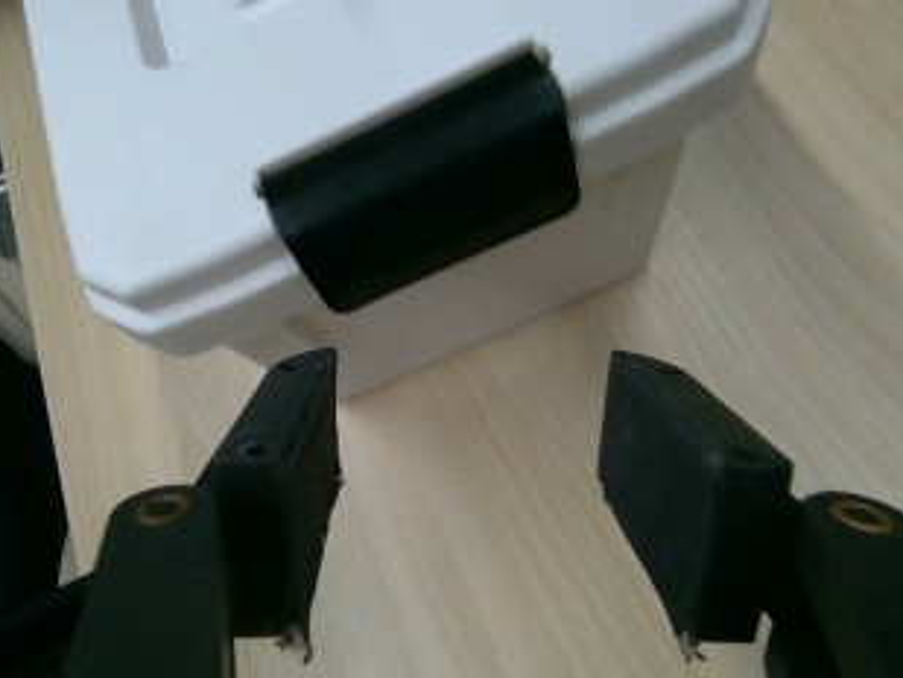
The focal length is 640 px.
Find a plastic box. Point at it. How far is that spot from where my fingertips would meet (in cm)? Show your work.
Where the fingertips would meet: pixel (457, 399), depth ≈ 11.2 cm
Plastic box: pixel (208, 94), depth ≈ 15.6 cm
Ahead = object depth − fingertip depth = 15.6 − 11.2 = 4.4 cm
Right of the fingertips ≈ -5.8 cm
Down from the fingertips ≈ -7.2 cm
Total distance = √(ahead² + right² + down²) = √(4.4² + (-5.8)² + (-7.2)²) = 10.2 cm
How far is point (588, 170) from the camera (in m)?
0.157
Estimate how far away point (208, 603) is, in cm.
5.6
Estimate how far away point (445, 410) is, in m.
0.270
